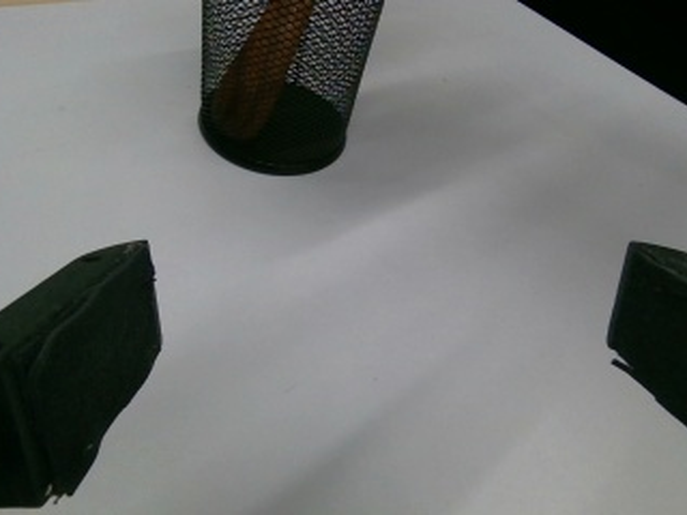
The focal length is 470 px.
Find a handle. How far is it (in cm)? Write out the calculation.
Pixel: (258, 65)
Edge pixels: (238, 52), (285, 75)
Size in pixels = sqrt((285 - 238)^2 + (75 - 52)^2) = 52 px
Real size: about 2.2 cm
Depth = focal length * real size / size in pixels = 470 * 2.2 / 52 = 19.9 cm
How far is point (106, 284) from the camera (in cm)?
7.4
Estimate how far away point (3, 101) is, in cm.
23.0
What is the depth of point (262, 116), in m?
0.221
